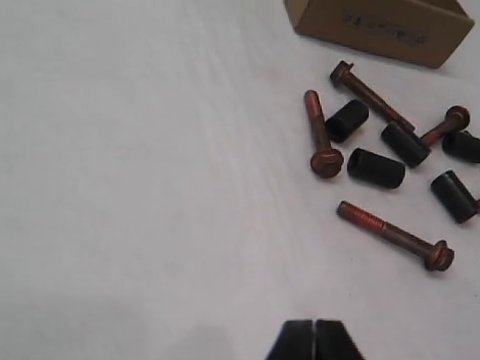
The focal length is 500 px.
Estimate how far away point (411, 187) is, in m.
0.346
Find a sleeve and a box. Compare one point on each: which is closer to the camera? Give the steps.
Sleeve: pixel (375, 166), depth ≈ 31.8 cm
Box: pixel (379, 26), depth ≈ 39.3 cm
Compare the depths: 31.8 < 39.3
Closer: sleeve
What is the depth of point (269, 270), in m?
0.266
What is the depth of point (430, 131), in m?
0.378
